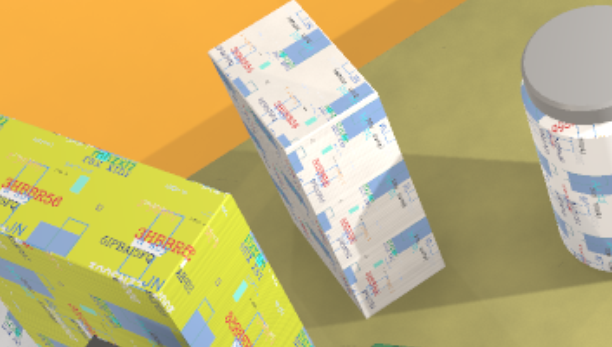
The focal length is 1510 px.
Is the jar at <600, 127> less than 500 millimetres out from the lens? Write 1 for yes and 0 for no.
0
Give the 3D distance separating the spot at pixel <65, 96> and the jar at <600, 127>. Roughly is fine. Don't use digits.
Four hundred seventy-six millimetres.
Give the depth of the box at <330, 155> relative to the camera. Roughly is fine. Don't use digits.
Seven hundred ninety-two millimetres.
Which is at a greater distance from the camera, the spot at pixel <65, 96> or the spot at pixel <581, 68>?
The spot at pixel <65, 96>.
